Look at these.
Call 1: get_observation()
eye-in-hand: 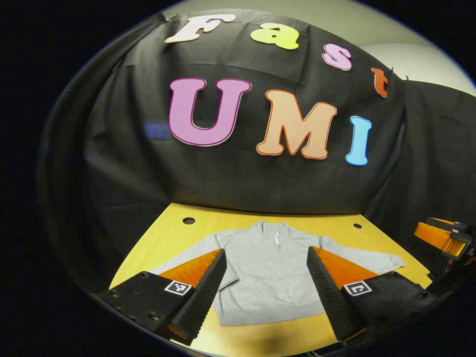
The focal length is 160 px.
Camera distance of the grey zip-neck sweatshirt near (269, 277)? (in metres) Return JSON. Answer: {"answer_m": 0.348}
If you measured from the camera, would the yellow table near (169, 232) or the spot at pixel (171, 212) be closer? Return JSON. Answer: {"answer": "yellow table near (169, 232)"}
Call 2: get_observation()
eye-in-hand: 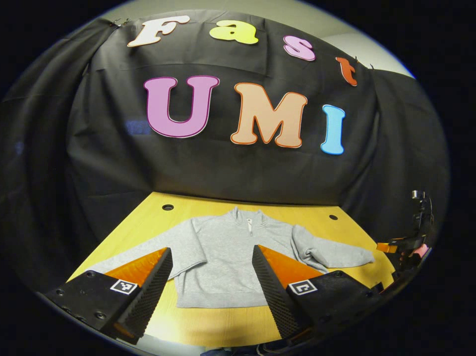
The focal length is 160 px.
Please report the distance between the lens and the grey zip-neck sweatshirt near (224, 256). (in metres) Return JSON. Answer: {"answer_m": 0.410}
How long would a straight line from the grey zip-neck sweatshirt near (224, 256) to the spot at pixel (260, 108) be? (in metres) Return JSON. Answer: {"answer_m": 0.611}
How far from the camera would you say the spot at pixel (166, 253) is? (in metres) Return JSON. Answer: {"answer_m": 0.117}
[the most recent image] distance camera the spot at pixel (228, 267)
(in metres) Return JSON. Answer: {"answer_m": 0.368}
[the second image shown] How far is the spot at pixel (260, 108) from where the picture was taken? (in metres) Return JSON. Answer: {"answer_m": 0.572}
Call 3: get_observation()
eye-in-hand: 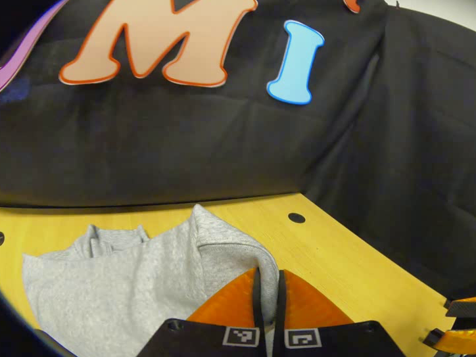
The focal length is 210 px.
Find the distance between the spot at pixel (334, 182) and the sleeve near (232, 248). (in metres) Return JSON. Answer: {"answer_m": 0.693}
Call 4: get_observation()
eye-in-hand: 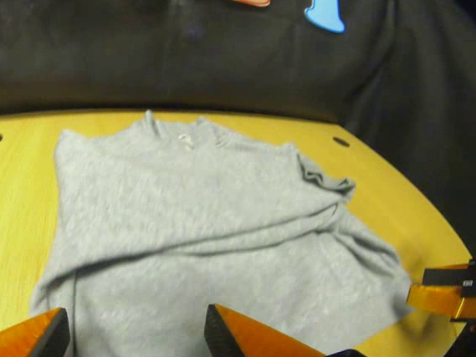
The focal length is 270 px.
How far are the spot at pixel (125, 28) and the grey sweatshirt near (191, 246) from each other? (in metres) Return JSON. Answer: {"answer_m": 0.434}
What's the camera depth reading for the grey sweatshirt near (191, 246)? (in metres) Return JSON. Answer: {"answer_m": 0.251}
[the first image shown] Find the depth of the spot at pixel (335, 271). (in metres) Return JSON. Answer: {"answer_m": 0.078}
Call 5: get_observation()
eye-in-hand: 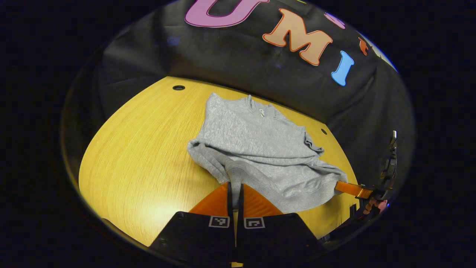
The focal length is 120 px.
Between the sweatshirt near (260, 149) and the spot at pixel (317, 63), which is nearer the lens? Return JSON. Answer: {"answer": "sweatshirt near (260, 149)"}
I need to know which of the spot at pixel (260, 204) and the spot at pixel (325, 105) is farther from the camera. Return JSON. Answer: {"answer": "spot at pixel (325, 105)"}
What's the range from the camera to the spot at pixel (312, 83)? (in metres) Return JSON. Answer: {"answer_m": 0.465}
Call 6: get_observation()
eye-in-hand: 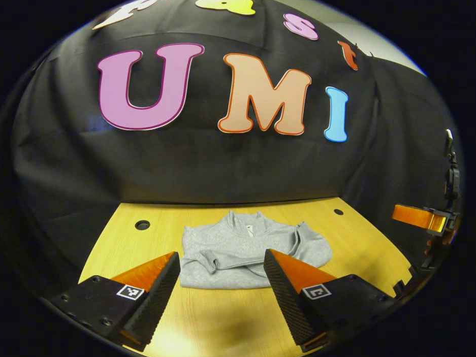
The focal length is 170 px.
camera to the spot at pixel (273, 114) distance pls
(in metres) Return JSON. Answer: {"answer_m": 0.462}
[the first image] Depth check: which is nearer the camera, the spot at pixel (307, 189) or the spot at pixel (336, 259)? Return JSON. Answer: {"answer": "spot at pixel (336, 259)"}
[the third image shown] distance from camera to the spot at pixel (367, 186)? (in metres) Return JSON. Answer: {"answer_m": 0.630}
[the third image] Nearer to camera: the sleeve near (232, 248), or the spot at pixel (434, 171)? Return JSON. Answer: {"answer": "sleeve near (232, 248)"}
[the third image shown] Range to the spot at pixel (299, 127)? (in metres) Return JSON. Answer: {"answer_m": 0.546}
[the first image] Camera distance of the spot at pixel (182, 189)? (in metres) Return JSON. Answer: {"answer_m": 0.675}
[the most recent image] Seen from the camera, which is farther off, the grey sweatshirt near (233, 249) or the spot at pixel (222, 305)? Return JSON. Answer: {"answer": "grey sweatshirt near (233, 249)"}
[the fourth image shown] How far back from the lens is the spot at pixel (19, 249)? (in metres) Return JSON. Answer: {"answer_m": 0.170}
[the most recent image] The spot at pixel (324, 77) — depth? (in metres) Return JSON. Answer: {"answer_m": 0.440}
